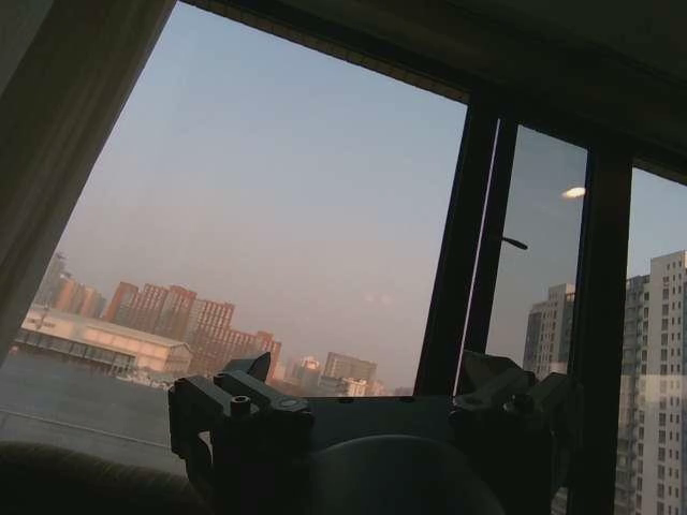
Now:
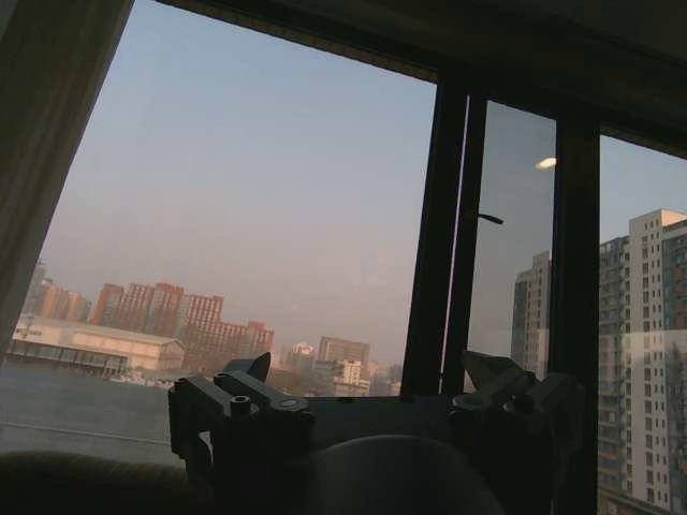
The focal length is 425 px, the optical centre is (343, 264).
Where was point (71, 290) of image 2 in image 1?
[87, 285]
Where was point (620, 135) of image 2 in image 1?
[655, 170]
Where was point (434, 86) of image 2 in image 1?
[464, 107]
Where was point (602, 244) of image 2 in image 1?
[627, 279]
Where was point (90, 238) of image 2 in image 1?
[110, 235]
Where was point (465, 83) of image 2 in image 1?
[496, 106]
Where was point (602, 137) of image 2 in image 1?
[635, 170]
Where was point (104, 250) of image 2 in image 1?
[122, 247]
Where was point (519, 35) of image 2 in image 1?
[554, 62]
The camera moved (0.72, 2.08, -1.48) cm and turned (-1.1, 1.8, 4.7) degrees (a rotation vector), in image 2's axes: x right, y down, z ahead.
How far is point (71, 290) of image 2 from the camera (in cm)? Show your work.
Match in image 1: (87, 285)
Lens distortion: small
With the camera's turn undone = (87, 285) rotated by (1.1, -1.8, -4.7) degrees = (71, 299)
Shift in y = 299 - 290 = 9 px, too small to triangulate
Estimated depth ~ 112.0 cm
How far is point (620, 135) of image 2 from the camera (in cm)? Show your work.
Match in image 1: (655, 170)
Lens distortion: small
With the camera's turn undone = (655, 170) rotated by (1.1, -1.8, -4.7) degrees = (628, 139)
Shift in x = 628 - 620 = 8 px, too small to triangulate
Estimated depth ~ 162.1 cm
